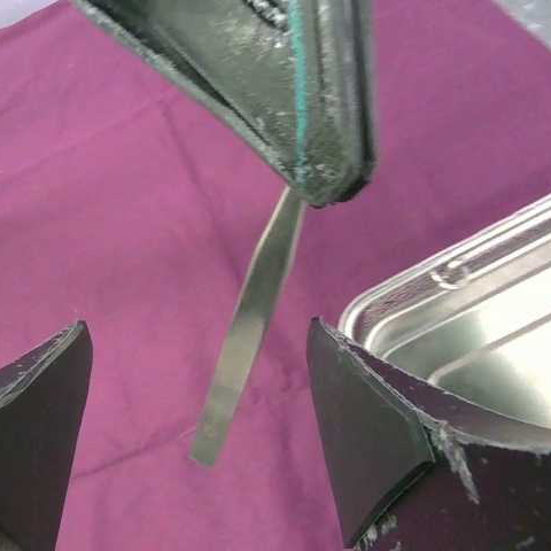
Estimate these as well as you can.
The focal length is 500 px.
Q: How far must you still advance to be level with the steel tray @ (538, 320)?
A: I'd say 87 millimetres.
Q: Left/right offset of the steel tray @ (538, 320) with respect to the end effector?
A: Around 206 millimetres right.
